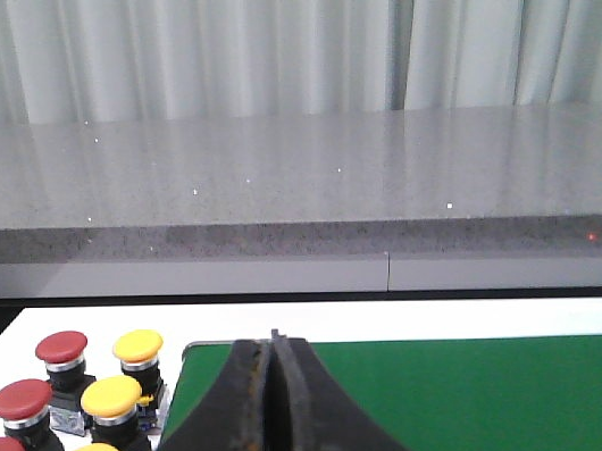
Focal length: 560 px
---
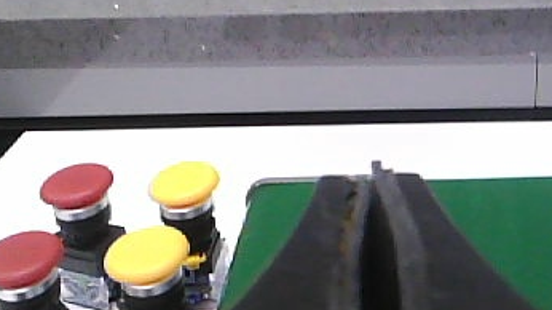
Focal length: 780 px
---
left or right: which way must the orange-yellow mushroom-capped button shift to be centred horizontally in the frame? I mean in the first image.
right
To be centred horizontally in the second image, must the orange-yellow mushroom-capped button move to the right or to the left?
right
